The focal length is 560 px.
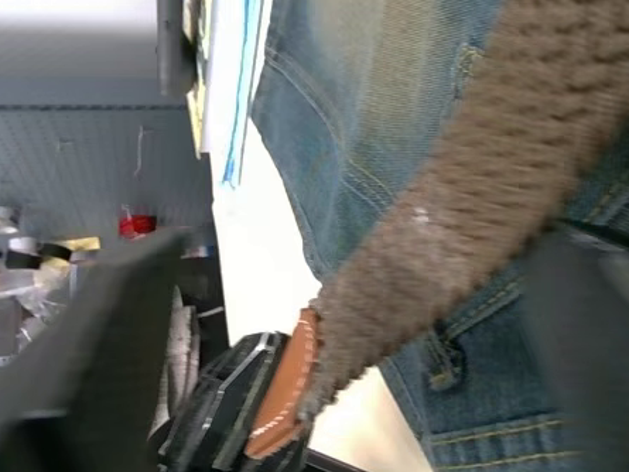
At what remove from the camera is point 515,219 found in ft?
0.320

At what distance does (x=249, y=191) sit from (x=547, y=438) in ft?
1.711

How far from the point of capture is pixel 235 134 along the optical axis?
0.613 m

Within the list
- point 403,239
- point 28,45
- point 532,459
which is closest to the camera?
point 403,239

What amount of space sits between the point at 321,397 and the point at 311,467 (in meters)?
0.107

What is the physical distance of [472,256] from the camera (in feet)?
0.334

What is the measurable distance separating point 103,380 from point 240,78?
516 mm

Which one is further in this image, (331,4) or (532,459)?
(331,4)

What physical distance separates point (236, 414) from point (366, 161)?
0.134 meters

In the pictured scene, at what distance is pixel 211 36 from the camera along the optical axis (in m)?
0.511

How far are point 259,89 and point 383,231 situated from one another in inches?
12.27

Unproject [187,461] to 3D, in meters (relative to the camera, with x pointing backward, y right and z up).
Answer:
(-0.190, -0.042, -0.075)

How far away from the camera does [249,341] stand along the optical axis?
171 mm

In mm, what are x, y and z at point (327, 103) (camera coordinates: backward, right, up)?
(-318, 8, 77)

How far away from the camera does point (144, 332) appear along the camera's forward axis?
8.2cm

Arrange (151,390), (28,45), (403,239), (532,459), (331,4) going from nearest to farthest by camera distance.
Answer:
(151,390) → (403,239) → (532,459) → (331,4) → (28,45)

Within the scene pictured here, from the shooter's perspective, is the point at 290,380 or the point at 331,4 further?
the point at 331,4

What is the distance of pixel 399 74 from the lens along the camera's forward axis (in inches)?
8.75

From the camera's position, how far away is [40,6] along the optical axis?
838mm

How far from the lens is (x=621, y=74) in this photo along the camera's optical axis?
0.084 m

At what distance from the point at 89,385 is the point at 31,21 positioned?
3.189 ft

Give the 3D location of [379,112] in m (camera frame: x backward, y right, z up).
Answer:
(-0.244, 0.029, 0.056)

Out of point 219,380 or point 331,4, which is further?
point 331,4
